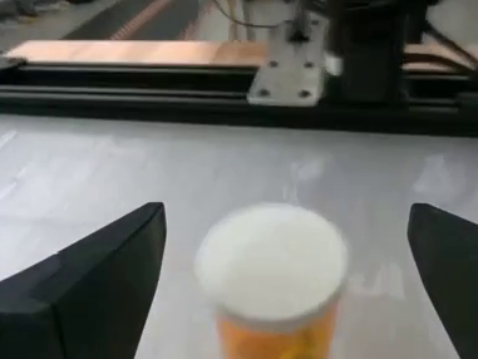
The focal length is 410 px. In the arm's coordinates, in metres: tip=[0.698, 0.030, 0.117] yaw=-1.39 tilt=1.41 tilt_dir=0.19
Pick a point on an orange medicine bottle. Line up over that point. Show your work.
Orange medicine bottle: at (271, 288)
Where the gripper would land: (289, 261)
Error right in the picture ≈ -0.005 m
Error up in the picture ≈ -0.007 m
Picture right, in the arm's axes = (cos(yaw), sin(yaw)) = (cos(-1.39), sin(-1.39)) = (0.180, -0.984)
Picture up, in the arm's axes = (-sin(yaw), cos(yaw)) = (0.984, 0.180)
Move = error right · picture right + error up · picture up = -0.005 · (0.180, -0.984) + (-0.007) · (0.984, 0.180) = (-0.008, 0.004) m
Goal = tip + move = (0.698, 0.030) + (-0.008, 0.004) = (0.690, 0.034) m
Distance to move = √((-0.008)² + 0.004²) = 0.009 m
Lined up already (within 0.02 m)? 0.009 < 0.02, so yes
